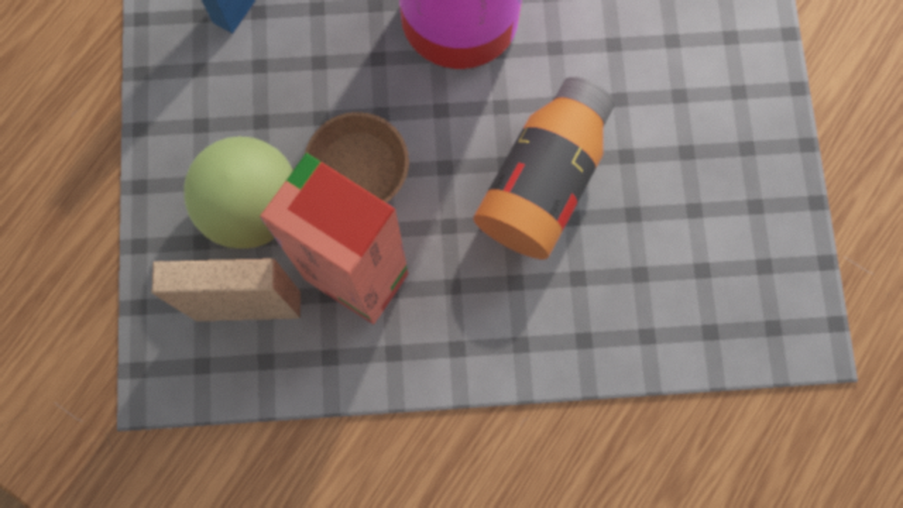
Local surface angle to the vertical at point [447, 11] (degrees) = 0
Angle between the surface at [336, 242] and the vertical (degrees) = 90
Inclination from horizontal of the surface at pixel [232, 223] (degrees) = 50
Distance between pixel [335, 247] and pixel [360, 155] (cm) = 14.6
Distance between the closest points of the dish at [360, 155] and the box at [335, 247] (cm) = 0.7
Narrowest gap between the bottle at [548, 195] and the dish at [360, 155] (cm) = 4.2
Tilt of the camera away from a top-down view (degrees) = 13
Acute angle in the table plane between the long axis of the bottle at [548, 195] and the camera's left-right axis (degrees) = 61
